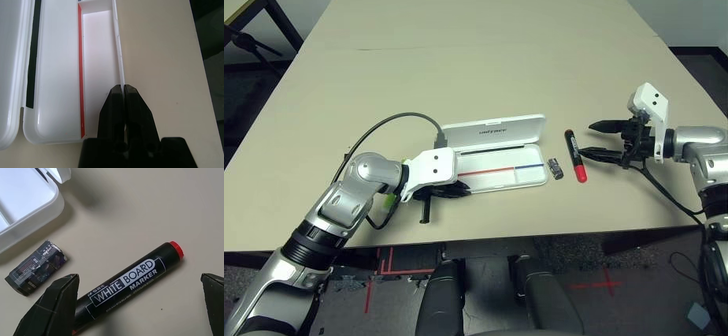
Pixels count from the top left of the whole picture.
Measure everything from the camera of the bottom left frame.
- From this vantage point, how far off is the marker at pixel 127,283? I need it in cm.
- About 14.1cm
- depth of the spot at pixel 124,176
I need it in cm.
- About 20.8cm
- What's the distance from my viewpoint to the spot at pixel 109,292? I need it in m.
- About 0.139m
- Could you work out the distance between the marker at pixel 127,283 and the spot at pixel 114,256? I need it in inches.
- About 1.3in
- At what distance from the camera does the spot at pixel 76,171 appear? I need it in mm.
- About 217mm
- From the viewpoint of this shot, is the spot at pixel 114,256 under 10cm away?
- No
